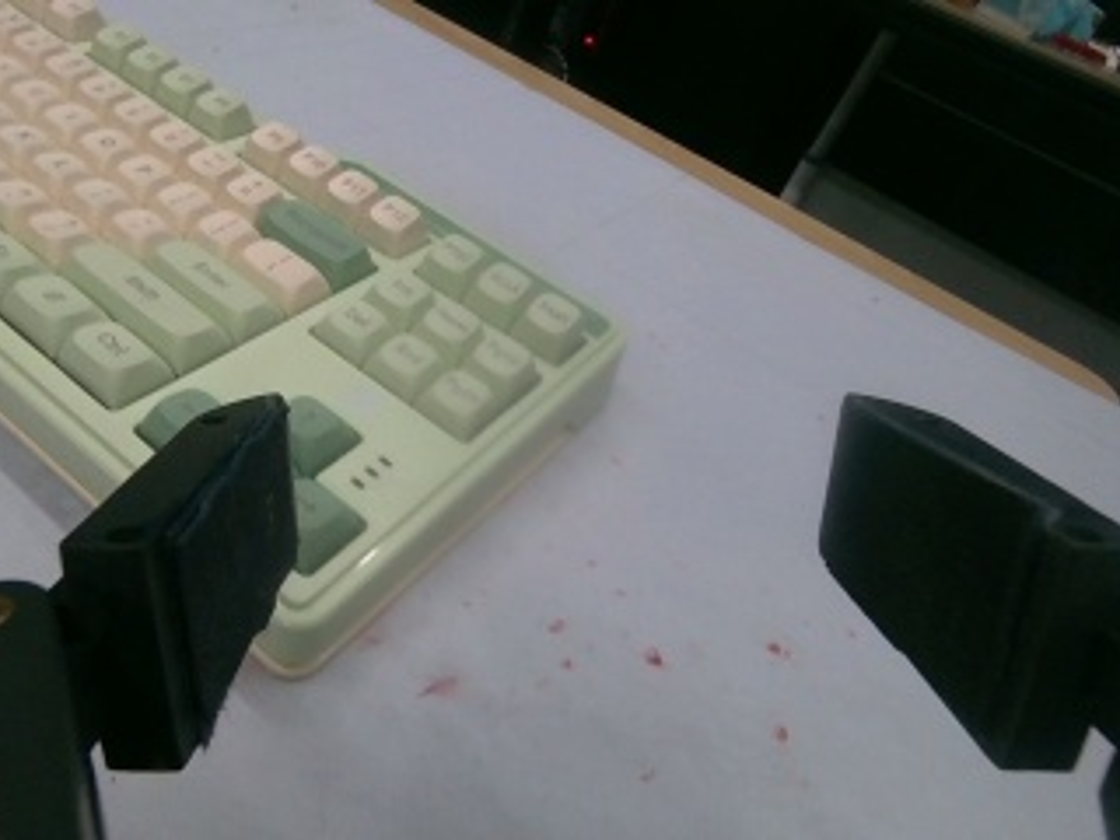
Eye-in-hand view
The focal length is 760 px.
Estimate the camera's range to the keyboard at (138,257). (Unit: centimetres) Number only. 22
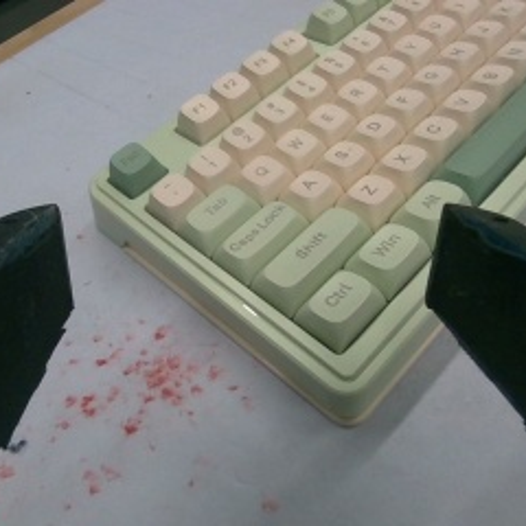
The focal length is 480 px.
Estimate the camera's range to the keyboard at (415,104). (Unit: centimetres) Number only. 18
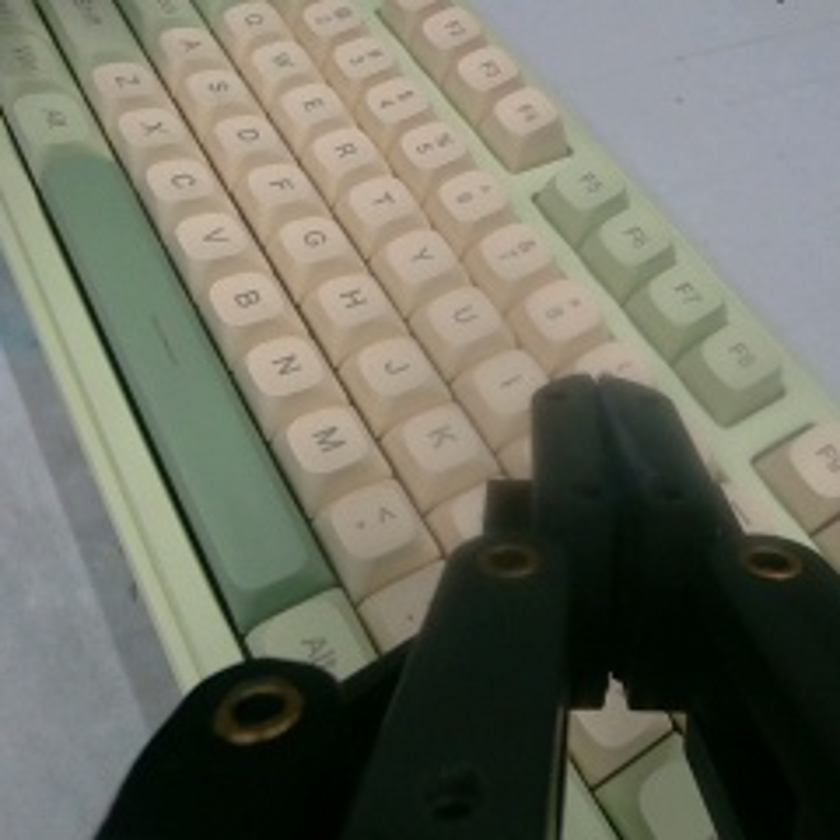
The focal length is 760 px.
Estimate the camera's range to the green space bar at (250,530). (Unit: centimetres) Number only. 13
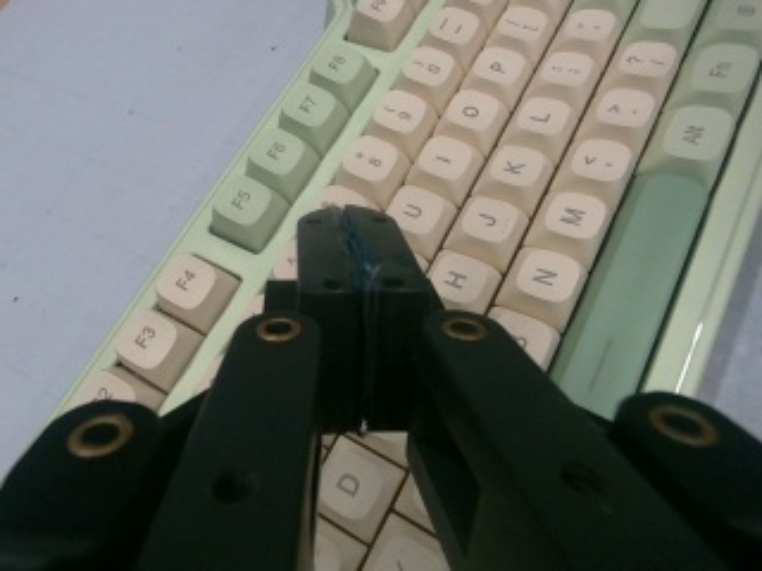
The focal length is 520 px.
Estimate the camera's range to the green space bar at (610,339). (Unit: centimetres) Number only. 12
